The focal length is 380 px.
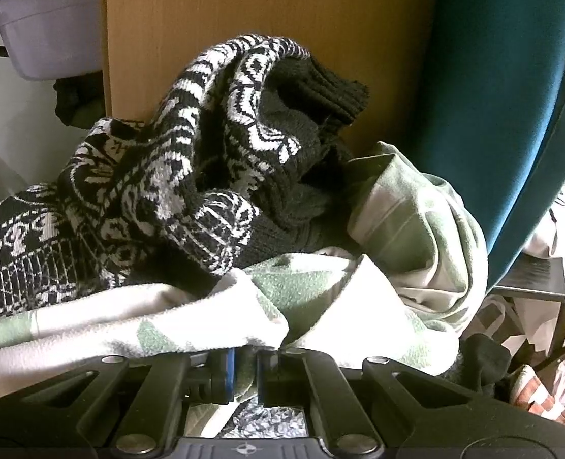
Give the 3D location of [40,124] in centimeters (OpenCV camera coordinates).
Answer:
(-73.8, -33.5, 96.8)

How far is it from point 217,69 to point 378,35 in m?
0.17

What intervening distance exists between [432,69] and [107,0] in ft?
0.93

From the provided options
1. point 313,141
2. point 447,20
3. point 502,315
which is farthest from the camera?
point 502,315

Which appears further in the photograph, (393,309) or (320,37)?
(320,37)

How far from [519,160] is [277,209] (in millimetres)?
208

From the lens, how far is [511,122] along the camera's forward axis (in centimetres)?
23.4

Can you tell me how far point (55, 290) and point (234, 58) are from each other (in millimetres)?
144

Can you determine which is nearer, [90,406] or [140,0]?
[90,406]

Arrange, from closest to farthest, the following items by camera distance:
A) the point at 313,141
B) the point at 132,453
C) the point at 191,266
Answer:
the point at 132,453, the point at 191,266, the point at 313,141

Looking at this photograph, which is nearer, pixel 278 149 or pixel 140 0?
pixel 278 149

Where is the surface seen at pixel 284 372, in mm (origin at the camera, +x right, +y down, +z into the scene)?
(1, 38, 96)

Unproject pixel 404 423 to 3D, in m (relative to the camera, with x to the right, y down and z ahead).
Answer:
(0.025, 0.038, 0.065)

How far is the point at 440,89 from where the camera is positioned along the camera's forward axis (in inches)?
9.79

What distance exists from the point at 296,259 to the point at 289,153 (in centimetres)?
4.7

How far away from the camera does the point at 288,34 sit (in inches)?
10.92

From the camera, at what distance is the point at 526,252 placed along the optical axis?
0.53 meters

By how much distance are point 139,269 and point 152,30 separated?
246 millimetres

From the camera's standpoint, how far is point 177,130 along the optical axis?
0.14 m

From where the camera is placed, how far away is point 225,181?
0.532 feet

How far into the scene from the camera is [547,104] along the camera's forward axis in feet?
0.70

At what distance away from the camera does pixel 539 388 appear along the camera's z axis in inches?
12.95

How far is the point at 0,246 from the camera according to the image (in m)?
0.17
